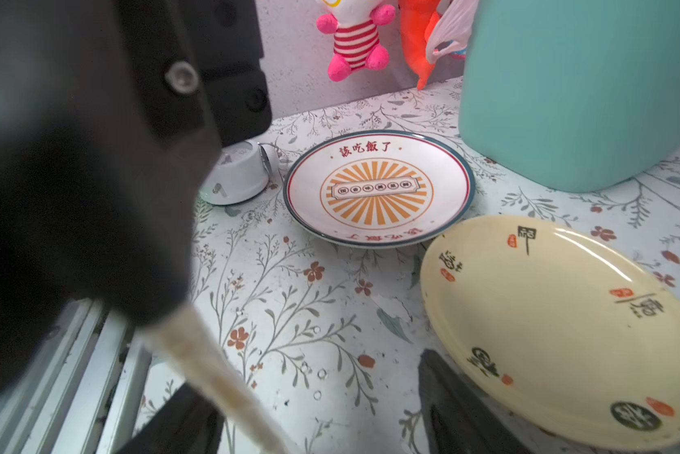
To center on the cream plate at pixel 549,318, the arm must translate right.
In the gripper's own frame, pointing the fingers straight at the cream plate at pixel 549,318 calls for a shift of 15.3 cm to the right and 5.7 cm down.
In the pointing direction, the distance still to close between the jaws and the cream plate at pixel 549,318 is 7.5 cm.
